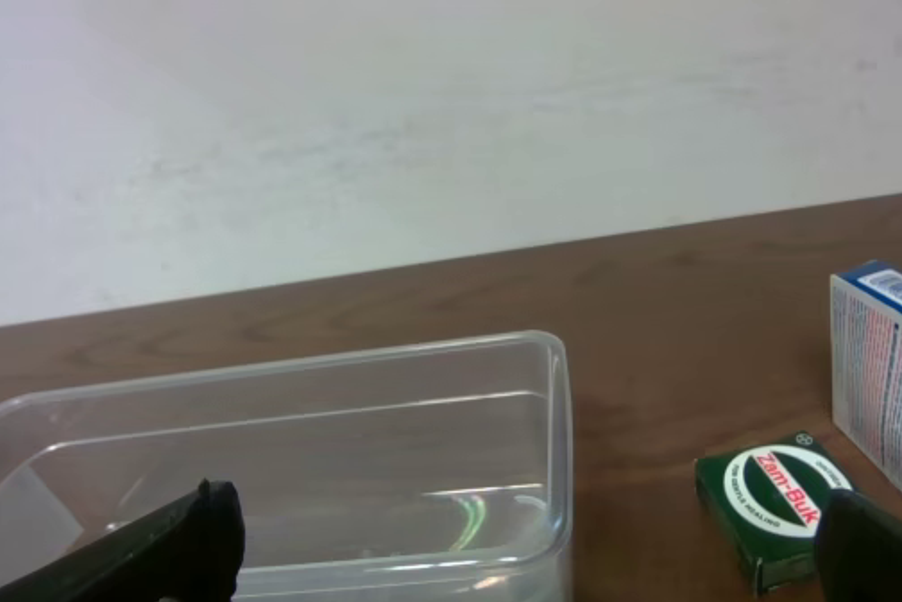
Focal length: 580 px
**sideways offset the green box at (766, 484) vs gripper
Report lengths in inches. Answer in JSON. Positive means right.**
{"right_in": 4.4}

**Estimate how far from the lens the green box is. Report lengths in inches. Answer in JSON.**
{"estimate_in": 10.7}

